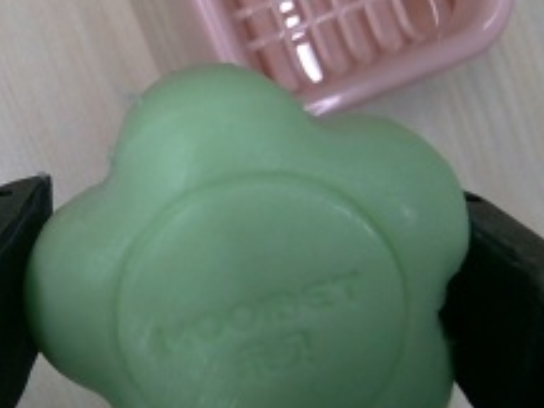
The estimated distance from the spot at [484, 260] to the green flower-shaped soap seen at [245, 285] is 36 mm.
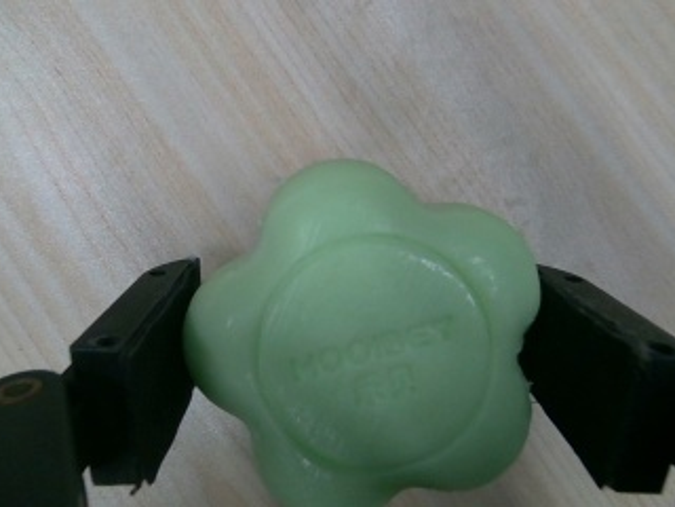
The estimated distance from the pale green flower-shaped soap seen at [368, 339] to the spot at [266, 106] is 61 mm.
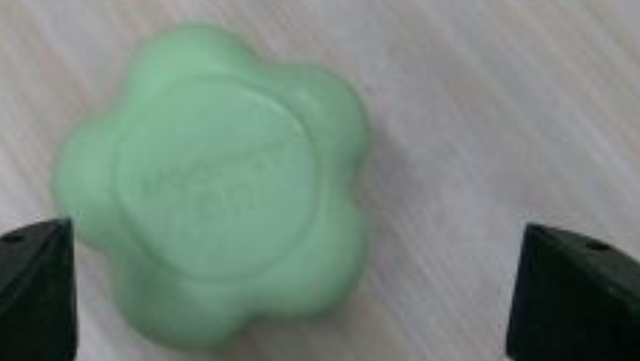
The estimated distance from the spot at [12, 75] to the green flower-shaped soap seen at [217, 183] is 69 mm.
